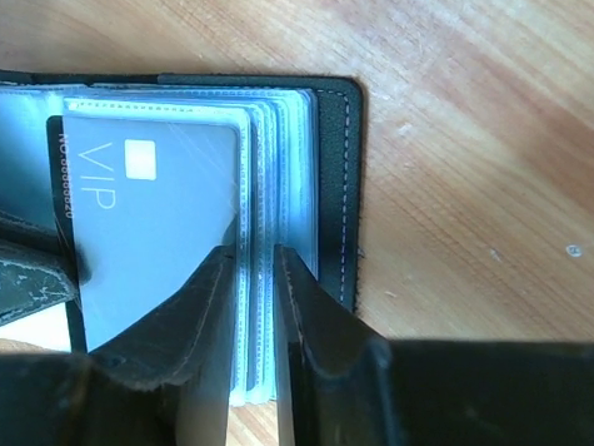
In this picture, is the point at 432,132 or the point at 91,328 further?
the point at 91,328

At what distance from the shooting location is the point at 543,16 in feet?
0.361

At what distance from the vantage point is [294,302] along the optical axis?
10.0cm

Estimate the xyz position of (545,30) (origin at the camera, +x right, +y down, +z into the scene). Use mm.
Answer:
(50, -39, 111)

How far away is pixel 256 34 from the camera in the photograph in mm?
142

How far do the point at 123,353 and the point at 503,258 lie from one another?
0.093m

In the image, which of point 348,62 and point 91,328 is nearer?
point 348,62

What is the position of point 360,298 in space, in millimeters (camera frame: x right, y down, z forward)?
(18, 21, 154)

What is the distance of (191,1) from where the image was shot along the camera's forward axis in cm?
14.7

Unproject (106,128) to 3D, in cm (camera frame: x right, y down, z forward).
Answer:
(-5.1, -2.5, 13.8)

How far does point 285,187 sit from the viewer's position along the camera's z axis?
14.0 cm

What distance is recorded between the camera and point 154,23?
0.156 meters

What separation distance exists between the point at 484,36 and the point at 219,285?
0.077 meters

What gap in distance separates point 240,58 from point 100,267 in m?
0.073

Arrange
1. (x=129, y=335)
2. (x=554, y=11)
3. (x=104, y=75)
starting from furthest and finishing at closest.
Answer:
(x=104, y=75) > (x=554, y=11) > (x=129, y=335)

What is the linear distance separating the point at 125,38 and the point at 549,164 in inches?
4.96

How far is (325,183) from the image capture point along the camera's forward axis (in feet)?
0.463

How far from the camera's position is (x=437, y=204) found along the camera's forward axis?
13.4cm

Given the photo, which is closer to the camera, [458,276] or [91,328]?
[458,276]

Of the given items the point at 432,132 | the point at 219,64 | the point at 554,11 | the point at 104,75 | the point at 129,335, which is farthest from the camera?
the point at 104,75

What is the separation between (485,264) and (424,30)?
0.057 m

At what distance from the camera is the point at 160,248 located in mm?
149

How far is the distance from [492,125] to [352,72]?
0.035 m
